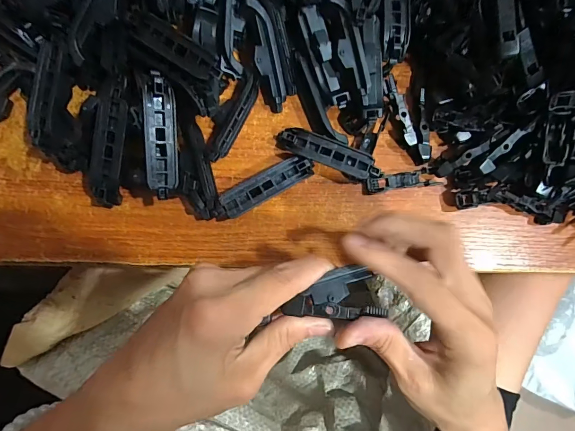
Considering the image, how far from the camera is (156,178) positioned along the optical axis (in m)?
0.231

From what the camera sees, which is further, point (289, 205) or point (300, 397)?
point (300, 397)

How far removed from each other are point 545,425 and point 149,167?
1.076m

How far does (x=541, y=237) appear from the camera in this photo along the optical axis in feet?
0.844

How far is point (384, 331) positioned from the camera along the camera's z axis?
0.583 feet

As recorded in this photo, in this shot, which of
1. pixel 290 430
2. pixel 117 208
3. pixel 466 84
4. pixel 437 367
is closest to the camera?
pixel 437 367

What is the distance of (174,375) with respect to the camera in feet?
0.513

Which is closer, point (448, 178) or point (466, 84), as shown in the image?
point (466, 84)

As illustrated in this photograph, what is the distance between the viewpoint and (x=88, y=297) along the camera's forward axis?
1.037 feet

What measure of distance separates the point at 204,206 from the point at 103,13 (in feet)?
0.454

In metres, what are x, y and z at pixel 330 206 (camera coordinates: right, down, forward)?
(0.032, -0.007, 0.260)

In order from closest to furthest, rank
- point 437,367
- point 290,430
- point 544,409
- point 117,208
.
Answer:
point 437,367 → point 117,208 → point 290,430 → point 544,409

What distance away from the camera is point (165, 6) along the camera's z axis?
0.229 metres

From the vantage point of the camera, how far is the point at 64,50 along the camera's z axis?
0.241 meters

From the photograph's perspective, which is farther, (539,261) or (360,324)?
(539,261)

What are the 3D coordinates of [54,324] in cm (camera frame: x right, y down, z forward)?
(-18.9, 8.9, 31.0)

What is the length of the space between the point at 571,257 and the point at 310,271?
0.217m

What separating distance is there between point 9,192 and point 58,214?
1.47 inches

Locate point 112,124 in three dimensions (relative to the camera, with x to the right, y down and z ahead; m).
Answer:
(-0.111, -0.059, 0.240)

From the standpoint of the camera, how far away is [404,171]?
0.863 ft

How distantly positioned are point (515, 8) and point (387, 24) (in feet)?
0.255

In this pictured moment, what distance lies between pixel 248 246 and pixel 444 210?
14.7cm

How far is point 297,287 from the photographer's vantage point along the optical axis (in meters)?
0.173
